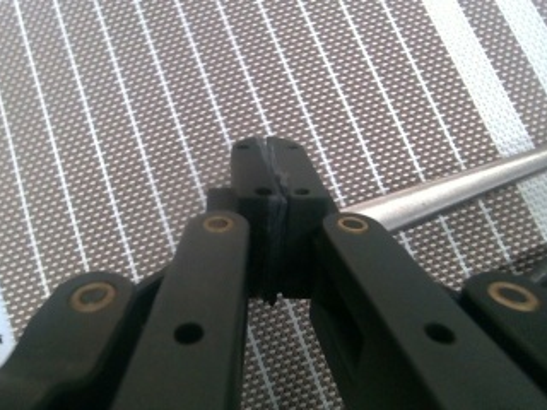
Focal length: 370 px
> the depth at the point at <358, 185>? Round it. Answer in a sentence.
The camera sees the point at <358, 185> at a depth of 11 cm.
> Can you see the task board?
no
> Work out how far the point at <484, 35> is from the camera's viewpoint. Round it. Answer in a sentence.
The point at <484, 35> appears at a camera distance of 12 cm.
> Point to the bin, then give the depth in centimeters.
The camera can't see the bin from here.
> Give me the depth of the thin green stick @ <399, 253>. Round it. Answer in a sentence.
I don't see the thin green stick anywhere in the frame.
